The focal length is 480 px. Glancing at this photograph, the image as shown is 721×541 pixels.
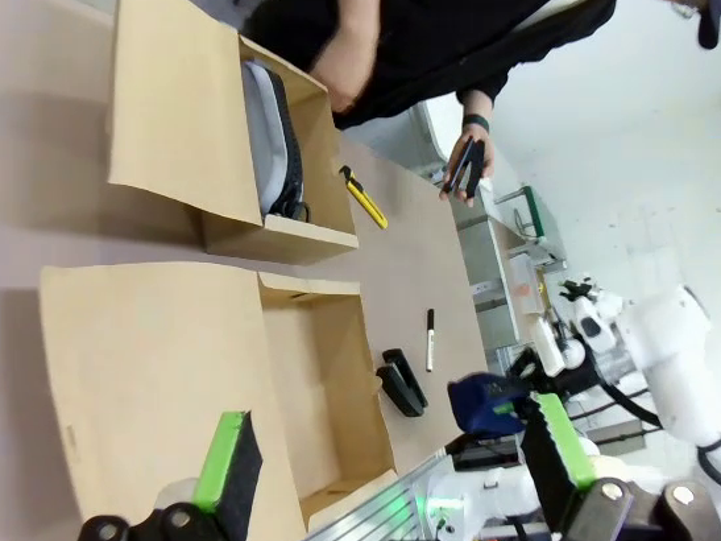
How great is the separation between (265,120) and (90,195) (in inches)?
8.18

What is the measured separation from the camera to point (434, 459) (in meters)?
1.062

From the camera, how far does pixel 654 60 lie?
8.006ft

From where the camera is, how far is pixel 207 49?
0.431m

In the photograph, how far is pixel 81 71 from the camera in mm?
395

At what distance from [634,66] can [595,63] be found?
0.964 ft

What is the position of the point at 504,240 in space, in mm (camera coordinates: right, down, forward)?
(676, -143, 2184)

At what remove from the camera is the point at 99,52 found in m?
0.420

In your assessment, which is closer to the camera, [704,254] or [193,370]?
[193,370]

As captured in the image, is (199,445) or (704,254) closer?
(199,445)

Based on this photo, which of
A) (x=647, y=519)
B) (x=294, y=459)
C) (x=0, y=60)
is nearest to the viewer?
(x=647, y=519)

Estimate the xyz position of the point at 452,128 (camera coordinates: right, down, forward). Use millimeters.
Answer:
(323, -502, 1619)

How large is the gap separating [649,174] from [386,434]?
11.118 feet

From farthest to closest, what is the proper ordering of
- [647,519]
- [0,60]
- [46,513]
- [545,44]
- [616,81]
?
[616,81] → [545,44] → [0,60] → [46,513] → [647,519]

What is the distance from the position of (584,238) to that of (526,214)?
3.620 feet

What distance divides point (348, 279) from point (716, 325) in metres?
3.122

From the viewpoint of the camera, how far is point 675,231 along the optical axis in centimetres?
289.3

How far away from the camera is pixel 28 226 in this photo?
32.3cm

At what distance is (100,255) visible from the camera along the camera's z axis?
0.381 metres

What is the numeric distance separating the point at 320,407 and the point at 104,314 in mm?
348

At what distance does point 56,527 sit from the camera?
0.270 m

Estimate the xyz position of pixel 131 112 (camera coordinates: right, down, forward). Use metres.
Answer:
(-0.172, -0.120, 0.318)

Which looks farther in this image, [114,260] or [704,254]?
[704,254]
